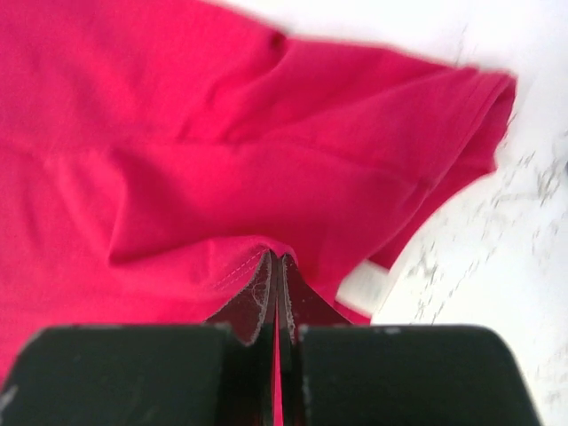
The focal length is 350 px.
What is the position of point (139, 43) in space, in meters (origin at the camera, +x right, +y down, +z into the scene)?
(-0.074, -0.089, 0.179)

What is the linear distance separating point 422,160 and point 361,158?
0.03 meters

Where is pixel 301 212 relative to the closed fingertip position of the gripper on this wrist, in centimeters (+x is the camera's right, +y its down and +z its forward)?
(1.2, -2.1, 3.1)

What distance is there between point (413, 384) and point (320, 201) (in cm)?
14.8

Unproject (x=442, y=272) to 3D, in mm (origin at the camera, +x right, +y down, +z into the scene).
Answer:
(93, 34, 201)

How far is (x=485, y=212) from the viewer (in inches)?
7.54

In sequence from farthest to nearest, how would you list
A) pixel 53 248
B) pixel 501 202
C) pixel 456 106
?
1. pixel 53 248
2. pixel 501 202
3. pixel 456 106

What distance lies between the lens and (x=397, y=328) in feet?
0.11

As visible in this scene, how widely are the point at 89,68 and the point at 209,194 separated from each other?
0.09 metres

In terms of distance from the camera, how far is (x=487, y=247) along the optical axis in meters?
0.20

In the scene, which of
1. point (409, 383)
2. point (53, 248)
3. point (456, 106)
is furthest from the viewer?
point (53, 248)

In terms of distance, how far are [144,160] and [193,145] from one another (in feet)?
0.09

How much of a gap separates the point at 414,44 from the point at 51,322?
10.79 inches

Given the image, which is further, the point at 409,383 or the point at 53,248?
the point at 53,248

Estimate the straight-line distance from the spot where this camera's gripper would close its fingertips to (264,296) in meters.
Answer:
0.05

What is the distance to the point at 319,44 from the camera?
0.17 m

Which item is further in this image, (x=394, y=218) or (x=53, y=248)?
(x=53, y=248)

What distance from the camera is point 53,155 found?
0.631 feet

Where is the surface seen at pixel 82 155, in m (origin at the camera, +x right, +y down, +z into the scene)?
(-0.109, -0.032, 0.188)

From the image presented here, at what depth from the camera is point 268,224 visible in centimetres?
18.6

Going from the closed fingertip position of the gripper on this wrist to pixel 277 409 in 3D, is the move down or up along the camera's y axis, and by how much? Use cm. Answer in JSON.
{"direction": "down", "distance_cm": 2.4}

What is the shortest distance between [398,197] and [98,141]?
16.0 centimetres

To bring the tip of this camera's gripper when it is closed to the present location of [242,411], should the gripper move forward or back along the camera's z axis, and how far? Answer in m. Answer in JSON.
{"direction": "back", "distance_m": 0.098}

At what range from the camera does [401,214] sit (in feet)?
0.56

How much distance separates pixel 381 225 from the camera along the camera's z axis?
173mm

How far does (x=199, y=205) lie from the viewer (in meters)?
0.19

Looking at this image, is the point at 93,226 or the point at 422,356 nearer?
the point at 422,356
